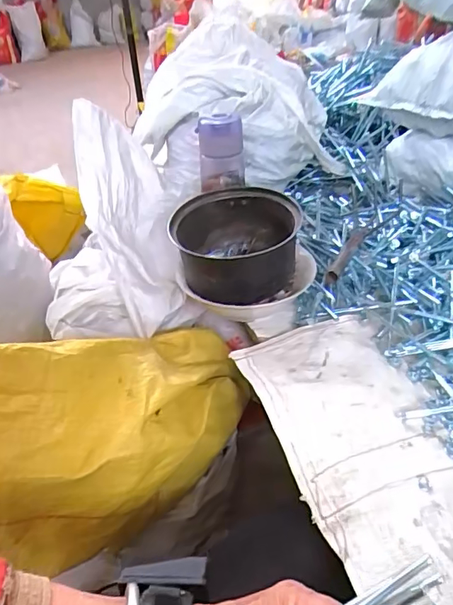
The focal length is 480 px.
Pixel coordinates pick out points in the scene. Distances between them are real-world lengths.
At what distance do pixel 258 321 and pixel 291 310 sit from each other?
0.054m

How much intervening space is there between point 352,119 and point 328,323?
0.762 m

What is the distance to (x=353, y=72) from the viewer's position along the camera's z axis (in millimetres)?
1229

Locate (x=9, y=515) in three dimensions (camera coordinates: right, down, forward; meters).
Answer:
(-0.224, 0.219, 0.490)

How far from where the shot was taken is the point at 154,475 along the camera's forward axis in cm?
53.6

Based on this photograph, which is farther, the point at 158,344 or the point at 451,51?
the point at 451,51

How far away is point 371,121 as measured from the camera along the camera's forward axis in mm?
1142

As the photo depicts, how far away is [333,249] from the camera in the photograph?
0.725m

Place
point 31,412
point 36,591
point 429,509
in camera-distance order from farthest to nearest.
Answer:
1. point 31,412
2. point 429,509
3. point 36,591

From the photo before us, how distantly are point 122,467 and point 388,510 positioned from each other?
0.273 meters

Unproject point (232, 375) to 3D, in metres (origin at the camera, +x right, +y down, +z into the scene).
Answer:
(0.009, 0.104, 0.684)

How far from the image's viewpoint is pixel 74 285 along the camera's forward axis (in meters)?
0.686

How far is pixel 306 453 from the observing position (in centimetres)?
46.4

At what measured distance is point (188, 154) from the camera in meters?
0.853

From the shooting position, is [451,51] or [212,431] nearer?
[212,431]

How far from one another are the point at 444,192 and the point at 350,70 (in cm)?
52.0

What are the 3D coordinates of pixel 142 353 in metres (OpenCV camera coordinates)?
(-0.106, 0.064, 0.604)

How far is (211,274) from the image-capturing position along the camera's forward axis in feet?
1.944

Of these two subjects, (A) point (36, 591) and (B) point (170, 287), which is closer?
(A) point (36, 591)

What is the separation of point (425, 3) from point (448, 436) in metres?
0.855

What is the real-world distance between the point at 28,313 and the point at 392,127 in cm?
89.5

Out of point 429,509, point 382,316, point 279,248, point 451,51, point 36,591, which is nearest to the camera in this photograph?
point 36,591

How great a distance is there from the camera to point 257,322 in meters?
0.677
